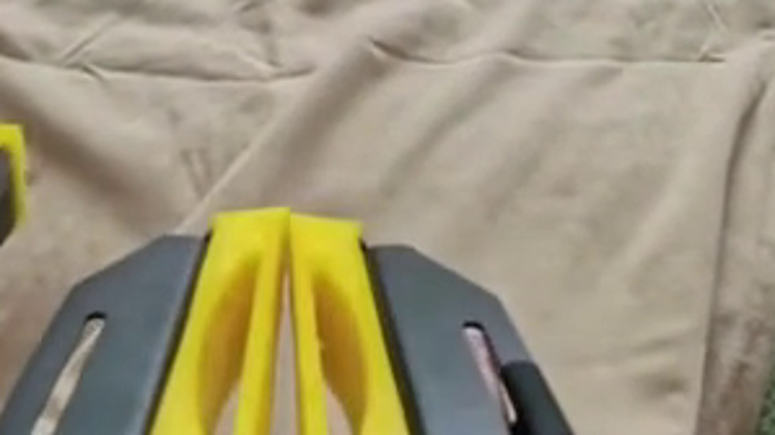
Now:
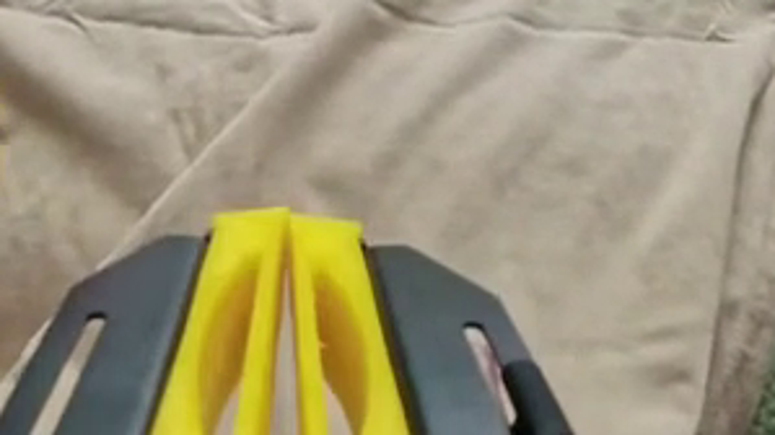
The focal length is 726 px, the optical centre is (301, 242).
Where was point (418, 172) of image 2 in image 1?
[415, 200]
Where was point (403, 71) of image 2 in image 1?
[400, 107]
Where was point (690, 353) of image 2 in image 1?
[683, 362]
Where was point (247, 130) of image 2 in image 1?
[253, 167]
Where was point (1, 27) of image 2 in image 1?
[24, 80]
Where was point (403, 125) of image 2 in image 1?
[400, 157]
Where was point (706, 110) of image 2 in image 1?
[697, 127]
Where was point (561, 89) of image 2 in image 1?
[553, 116]
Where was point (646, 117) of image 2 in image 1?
[638, 138]
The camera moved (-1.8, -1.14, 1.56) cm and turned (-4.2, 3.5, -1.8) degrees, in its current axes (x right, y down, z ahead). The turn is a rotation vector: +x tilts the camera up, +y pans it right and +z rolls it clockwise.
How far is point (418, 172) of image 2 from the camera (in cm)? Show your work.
In image 1: (415, 200)
Lens distortion: small
With the camera's turn undone = (415, 200) rotated by (4.2, -3.5, 1.8) degrees = (373, 150)
Shift in x = 373 − 418 = -45 px
Pixels from centre = 373 − 301 = 72 px
Depth = (focal length × move right − pixels from centre × move ahead) / shift = (726 × (-1.8) − 72 × 1.56) / (-45) = (-1306.8 − 112.32) / (-45) = -1419.12 / (-45) = 31.5 cm
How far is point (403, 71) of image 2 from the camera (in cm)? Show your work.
In image 1: (400, 107)
Lens distortion: small
With the camera's turn undone = (400, 107) rotated by (4.2, -3.5, 1.8) degrees = (361, 55)
Shift in x = 361 − 403 = -42 px
Pixels from centre = 361 − 301 = 60 px
Depth = (focal length × move right − pixels from centre × move ahead) / shift = (726 × (-1.8) − 60 × 1.56) / (-42) = (-1306.8 − 93.6) / (-42) = -1400.4 / (-42) = 33.3 cm
